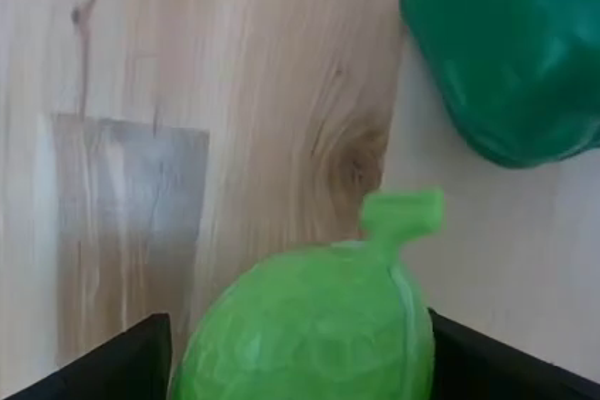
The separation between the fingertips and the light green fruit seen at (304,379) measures 0.03 m.
